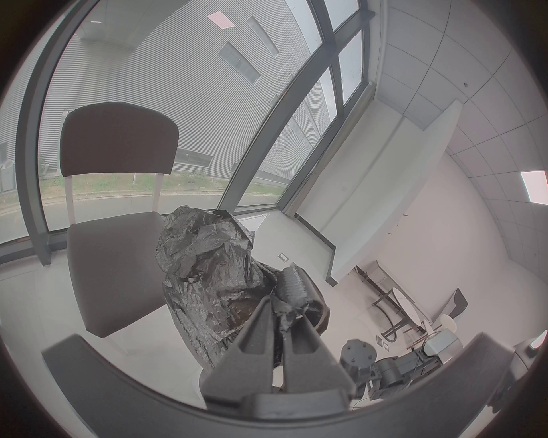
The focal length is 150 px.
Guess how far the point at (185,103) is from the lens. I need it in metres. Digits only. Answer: 0.60
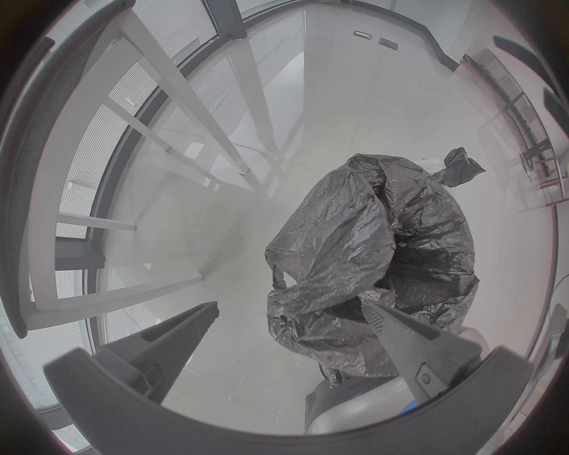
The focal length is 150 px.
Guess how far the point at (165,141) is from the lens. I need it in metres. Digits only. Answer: 0.47
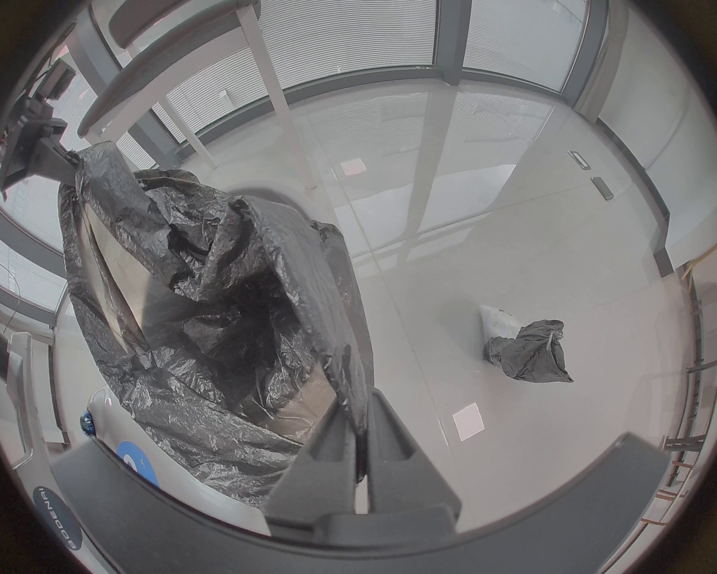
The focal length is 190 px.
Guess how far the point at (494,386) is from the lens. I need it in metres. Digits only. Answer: 0.29
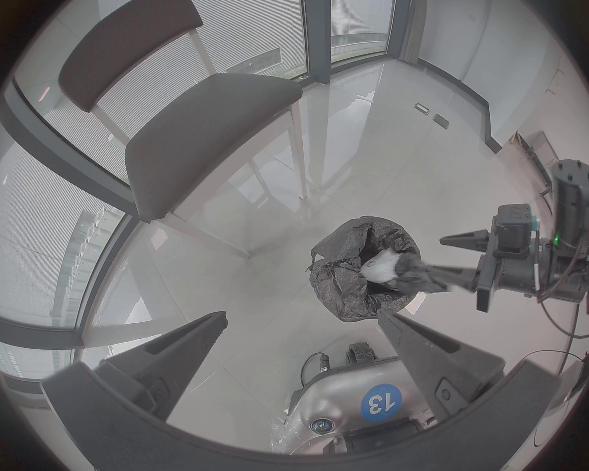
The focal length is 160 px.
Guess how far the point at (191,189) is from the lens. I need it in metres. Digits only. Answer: 0.25
